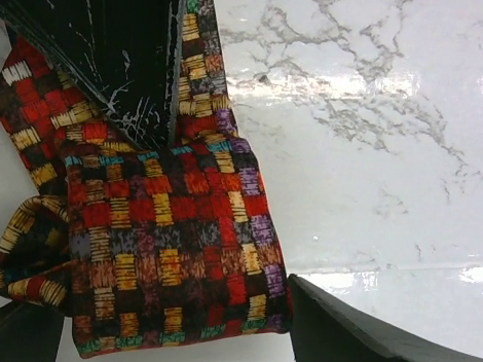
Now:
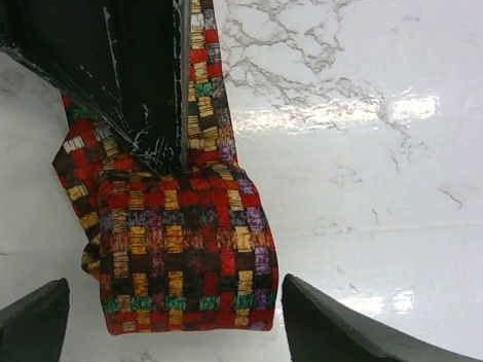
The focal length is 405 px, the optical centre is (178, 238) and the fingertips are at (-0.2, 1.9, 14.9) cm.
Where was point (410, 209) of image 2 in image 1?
[457, 246]
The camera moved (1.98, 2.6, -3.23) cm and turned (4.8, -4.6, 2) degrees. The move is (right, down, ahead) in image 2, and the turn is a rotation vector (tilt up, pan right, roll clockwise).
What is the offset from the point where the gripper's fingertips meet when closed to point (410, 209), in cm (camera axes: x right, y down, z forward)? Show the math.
Match in image 1: (457, 246)
Lens distortion: small
With the camera's turn undone = (457, 246) rotated by (-4.8, 4.6, -2) degrees = (510, 271)
Disparity in x = 510 − 410 = 100 px
Pixels from centre = 510 − 178 = 332 px
Depth = (focal length × move right − pixels from centre × move ahead) ÷ disparity = (405 × 1.98 − 332 × (-3.23)) ÷ 100 = (801.9 − (-1072.36)) ÷ 100 = 1874.26 ÷ 100 = 18.7 cm
Right of the camera = (x − centre x) × depth ÷ focal length = (410 − 178) × 18.7 ÷ 405 = 10.7 cm
Down from the camera = (y − centre y) × depth ÷ focal length = (209 − 238) × 18.7 ÷ 405 = -1.3 cm
From the fingertips = (right, down, depth) − fingertips = (10.7, -1.3, 18.7) − (-0.2, 1.9, 14.9) = (10.9, -3.2, 3.8) cm
If I closed now, would that point be between the fingertips? no
